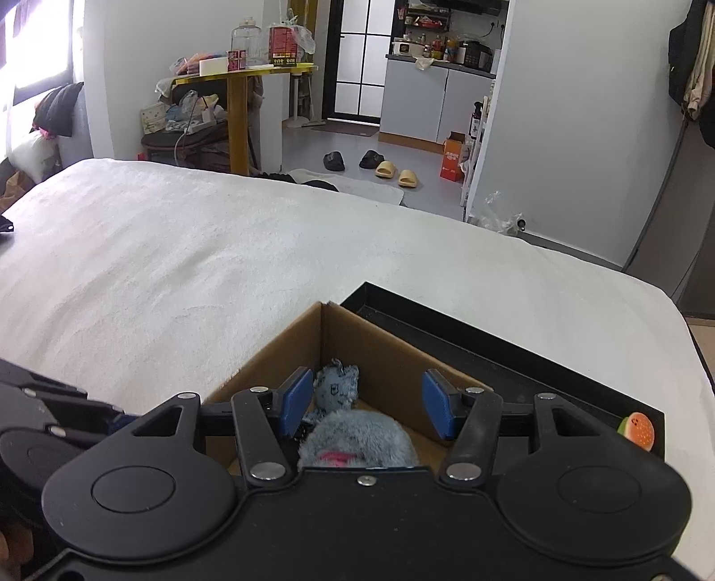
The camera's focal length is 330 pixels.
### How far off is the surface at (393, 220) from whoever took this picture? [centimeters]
57 centimeters

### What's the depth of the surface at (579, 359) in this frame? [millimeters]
361 millimeters

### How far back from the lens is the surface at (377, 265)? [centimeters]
47 centimeters

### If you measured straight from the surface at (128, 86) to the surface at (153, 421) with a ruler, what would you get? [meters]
1.61 meters

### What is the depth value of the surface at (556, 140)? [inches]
44 inches

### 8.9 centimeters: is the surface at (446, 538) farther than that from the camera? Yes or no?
No

